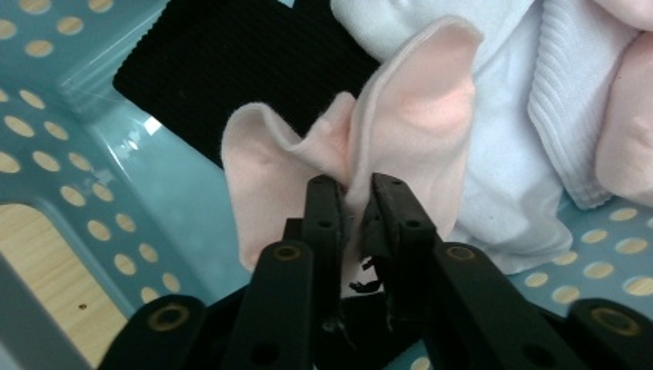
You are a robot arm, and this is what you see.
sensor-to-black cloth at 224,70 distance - 0.141 m
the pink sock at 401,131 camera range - 0.106 m
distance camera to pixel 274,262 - 0.066 m
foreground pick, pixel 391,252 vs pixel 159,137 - pixel 391,252
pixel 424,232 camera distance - 0.073 m
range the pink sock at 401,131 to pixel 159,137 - 0.109 m
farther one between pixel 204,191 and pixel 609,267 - pixel 204,191
